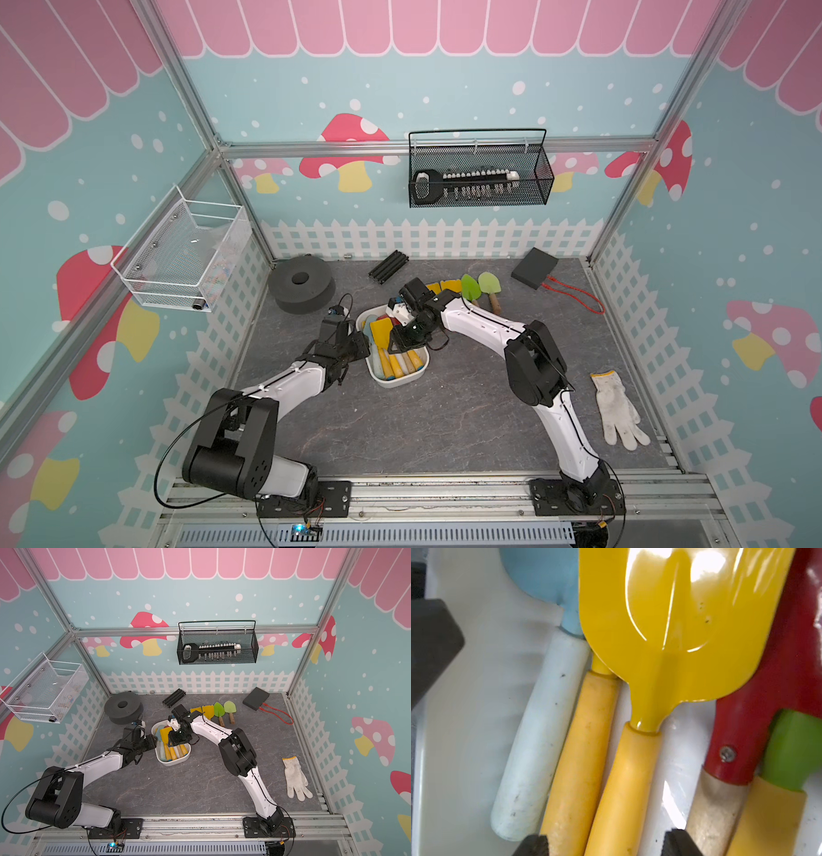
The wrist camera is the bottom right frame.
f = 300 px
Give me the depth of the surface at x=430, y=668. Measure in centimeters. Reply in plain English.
The range from the camera to the surface at x=430, y=668 is 9.6 centimeters.

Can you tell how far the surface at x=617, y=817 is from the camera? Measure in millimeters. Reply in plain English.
The surface at x=617, y=817 is at a depth of 134 millimeters.

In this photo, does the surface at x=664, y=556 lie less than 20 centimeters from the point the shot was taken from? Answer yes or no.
Yes.

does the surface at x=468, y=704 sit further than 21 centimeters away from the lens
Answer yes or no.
No.

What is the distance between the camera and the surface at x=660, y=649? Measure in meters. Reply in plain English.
The distance between the lens and the surface at x=660, y=649 is 0.108 meters.

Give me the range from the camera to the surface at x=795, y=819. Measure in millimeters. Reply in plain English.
In camera coordinates, the surface at x=795, y=819 has a depth of 108 millimeters.

